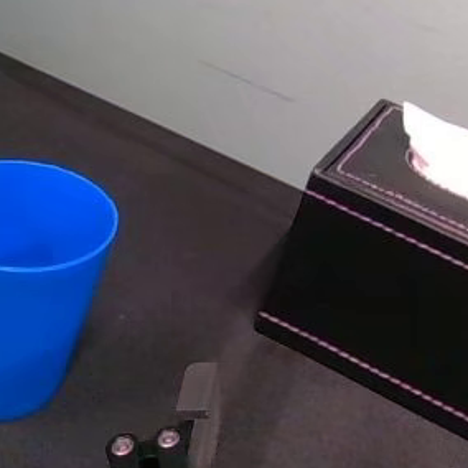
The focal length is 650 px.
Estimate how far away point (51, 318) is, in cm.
21.6
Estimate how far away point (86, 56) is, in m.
0.787
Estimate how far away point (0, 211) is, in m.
0.247
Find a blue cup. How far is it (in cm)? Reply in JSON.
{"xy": [15, 280], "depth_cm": 19.7}
